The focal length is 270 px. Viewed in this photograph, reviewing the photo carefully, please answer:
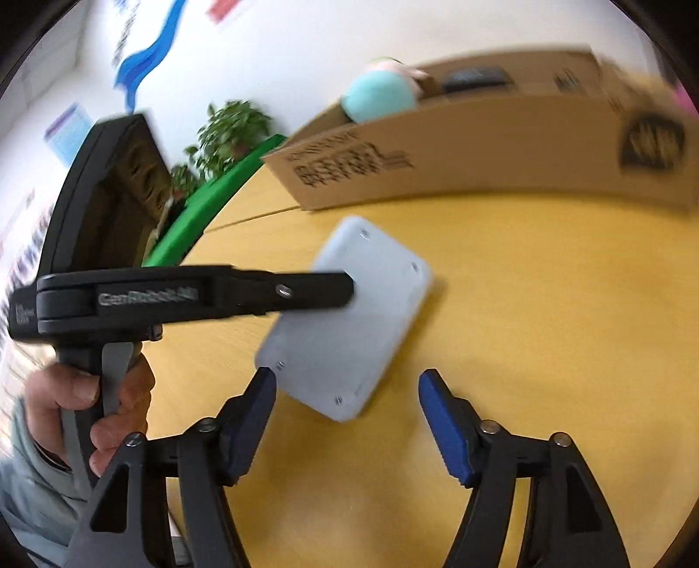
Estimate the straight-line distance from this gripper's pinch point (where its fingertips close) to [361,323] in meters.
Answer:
0.03

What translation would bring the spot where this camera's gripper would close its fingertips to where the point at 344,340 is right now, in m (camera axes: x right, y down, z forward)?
(-0.002, -0.017, 0.002)

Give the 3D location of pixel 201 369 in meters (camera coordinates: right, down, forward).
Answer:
(-0.150, 0.071, 0.241)

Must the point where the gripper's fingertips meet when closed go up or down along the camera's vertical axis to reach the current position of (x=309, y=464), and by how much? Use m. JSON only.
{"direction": "down", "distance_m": 0.056}

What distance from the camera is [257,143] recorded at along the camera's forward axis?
1.09 meters

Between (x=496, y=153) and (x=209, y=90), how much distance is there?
5.023 ft

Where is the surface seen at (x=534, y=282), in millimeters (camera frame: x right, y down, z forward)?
(100, -10, 118)

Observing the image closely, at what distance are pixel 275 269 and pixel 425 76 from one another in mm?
431

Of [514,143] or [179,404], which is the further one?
[179,404]

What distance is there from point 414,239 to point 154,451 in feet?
0.63

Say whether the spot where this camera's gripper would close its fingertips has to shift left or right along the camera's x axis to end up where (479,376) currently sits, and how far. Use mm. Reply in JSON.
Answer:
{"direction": "right", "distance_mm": 61}

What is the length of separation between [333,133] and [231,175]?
1.05 meters

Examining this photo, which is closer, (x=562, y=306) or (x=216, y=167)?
(x=562, y=306)

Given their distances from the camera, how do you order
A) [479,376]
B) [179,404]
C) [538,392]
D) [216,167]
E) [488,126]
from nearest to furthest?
[538,392]
[479,376]
[488,126]
[179,404]
[216,167]

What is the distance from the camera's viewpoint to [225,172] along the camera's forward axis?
45.01 inches

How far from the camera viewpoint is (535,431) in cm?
8.3

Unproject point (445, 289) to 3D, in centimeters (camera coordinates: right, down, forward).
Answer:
(5.7, -0.7, 14.8)

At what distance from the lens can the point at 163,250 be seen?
883mm

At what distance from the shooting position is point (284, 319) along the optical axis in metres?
0.13

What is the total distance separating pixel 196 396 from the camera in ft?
0.73

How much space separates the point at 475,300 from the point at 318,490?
0.441ft

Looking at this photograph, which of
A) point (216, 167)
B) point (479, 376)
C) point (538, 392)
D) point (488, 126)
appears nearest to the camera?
point (538, 392)

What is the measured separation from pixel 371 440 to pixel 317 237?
19.9 centimetres

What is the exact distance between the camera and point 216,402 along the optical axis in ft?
0.66

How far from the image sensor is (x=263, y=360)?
12.6 centimetres

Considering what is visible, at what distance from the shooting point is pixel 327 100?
87.8cm

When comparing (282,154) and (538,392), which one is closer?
(538,392)
